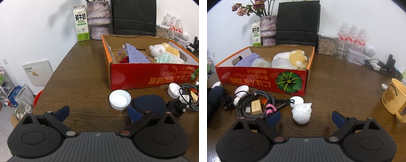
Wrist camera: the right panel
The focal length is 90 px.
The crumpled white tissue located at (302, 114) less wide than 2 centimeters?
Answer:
no
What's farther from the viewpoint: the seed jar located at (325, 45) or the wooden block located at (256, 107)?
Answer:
the seed jar
